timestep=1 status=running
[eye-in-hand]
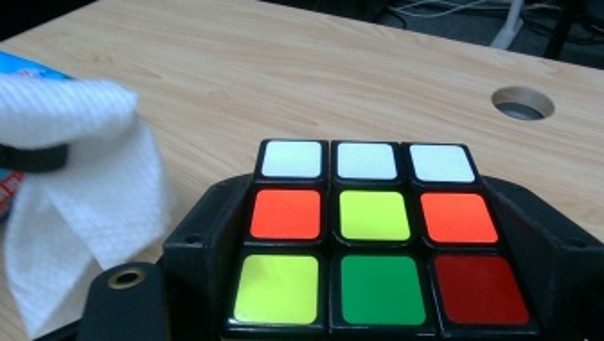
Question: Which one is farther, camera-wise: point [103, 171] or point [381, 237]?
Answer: Point [103, 171]

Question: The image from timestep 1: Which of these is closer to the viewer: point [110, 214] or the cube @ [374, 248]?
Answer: The cube @ [374, 248]

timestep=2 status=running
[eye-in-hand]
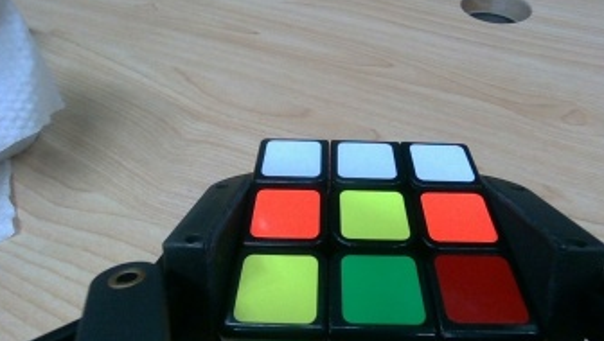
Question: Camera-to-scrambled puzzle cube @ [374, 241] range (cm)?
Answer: 7.5 cm

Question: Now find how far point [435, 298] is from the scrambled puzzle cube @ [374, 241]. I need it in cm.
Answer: 1.5 cm

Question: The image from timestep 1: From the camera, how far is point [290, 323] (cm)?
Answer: 6.6 cm

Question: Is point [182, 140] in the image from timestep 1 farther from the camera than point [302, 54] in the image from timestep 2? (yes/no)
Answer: Yes

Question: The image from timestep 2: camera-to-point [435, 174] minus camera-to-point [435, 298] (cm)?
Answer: 2.0 cm

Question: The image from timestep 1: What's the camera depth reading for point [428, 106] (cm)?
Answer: 32.6 cm

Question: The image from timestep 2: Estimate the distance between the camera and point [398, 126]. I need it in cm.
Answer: 20.4 cm

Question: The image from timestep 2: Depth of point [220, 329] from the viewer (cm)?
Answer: 6.7 cm

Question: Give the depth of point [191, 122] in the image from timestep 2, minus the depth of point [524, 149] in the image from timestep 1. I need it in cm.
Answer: -6.0 cm

